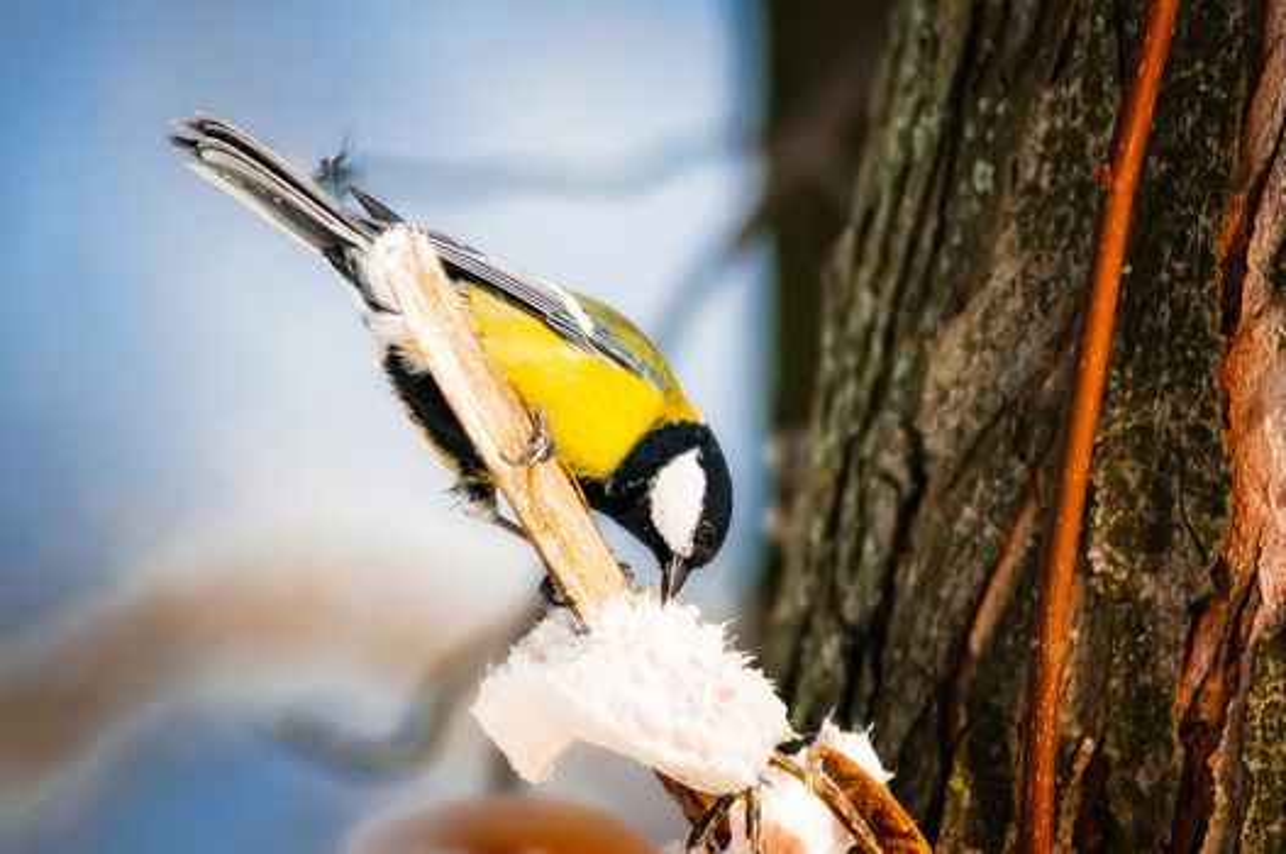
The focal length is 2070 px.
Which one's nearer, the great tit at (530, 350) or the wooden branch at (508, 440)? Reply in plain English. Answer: Between the great tit at (530, 350) and the wooden branch at (508, 440), the one that comes first in depth is the wooden branch.
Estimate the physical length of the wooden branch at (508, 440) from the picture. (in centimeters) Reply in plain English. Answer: At its longest, the wooden branch at (508, 440) measures roughly 10.8 centimeters.
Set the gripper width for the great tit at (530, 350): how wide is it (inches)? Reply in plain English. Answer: From the image, the width of the great tit at (530, 350) is estimated at 1.8 inches.
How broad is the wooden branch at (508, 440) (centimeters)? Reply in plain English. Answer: The estimated width of the wooden branch at (508, 440) is 1.0 centimeters.
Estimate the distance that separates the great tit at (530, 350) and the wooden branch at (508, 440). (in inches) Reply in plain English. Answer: The direct distance between the great tit at (530, 350) and the wooden branch at (508, 440) works out to 4.1 inches.
